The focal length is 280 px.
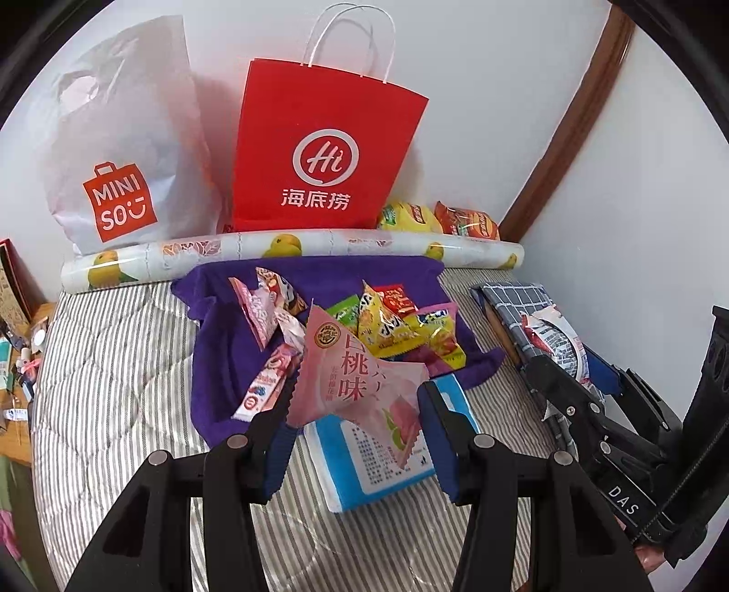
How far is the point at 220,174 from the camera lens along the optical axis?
0.36m

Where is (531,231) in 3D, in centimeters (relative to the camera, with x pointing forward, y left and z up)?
(65.4, -48.4, 24.0)

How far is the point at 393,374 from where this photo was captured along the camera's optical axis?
128 millimetres

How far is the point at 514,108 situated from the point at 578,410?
2.014 ft

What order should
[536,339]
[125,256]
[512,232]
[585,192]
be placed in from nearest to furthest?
[536,339] → [125,256] → [585,192] → [512,232]

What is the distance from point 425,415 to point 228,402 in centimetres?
19.8

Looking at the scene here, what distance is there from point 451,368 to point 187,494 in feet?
1.05

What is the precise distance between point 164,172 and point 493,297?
50.7cm

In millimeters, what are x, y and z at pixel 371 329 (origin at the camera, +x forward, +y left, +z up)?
(294, -12, -14)

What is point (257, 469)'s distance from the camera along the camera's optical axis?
67 mm

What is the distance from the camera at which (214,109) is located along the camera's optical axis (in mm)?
280

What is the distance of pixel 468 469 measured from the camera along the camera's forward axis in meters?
0.07

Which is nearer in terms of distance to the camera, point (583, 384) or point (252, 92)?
point (583, 384)

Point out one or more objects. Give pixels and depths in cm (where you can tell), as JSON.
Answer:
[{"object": "rolled fruit-print mat", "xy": [291, 251], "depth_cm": 34.6}, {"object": "white Miniso bag", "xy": [119, 150]}, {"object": "pink peach-flavour snack packet", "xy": [351, 378], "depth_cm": 11.4}, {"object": "purple cloth", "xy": [223, 364], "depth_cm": 25.6}, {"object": "red paper bag", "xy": [318, 150], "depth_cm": 29.9}]

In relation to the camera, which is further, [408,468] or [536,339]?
[408,468]

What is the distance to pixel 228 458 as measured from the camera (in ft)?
0.21

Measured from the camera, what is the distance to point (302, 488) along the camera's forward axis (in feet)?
0.72

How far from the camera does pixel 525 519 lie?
9.45 inches
